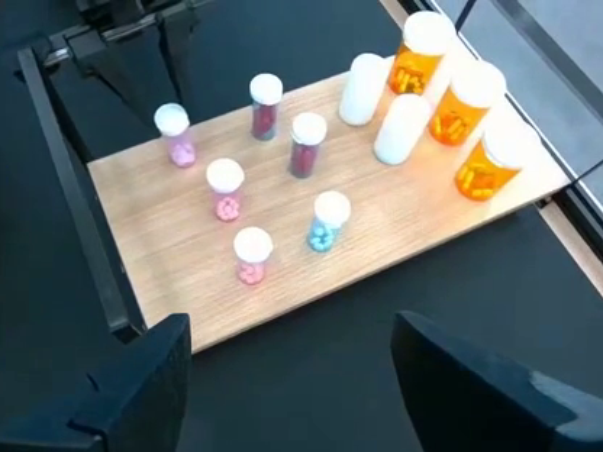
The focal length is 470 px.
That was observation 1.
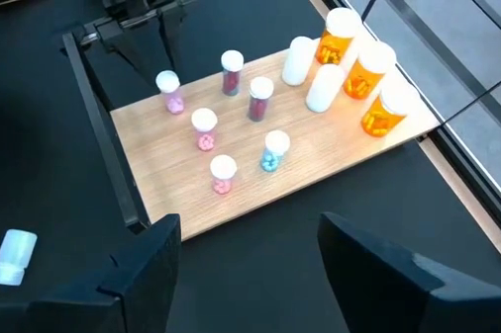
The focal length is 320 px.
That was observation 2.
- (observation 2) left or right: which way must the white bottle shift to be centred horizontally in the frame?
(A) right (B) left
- B
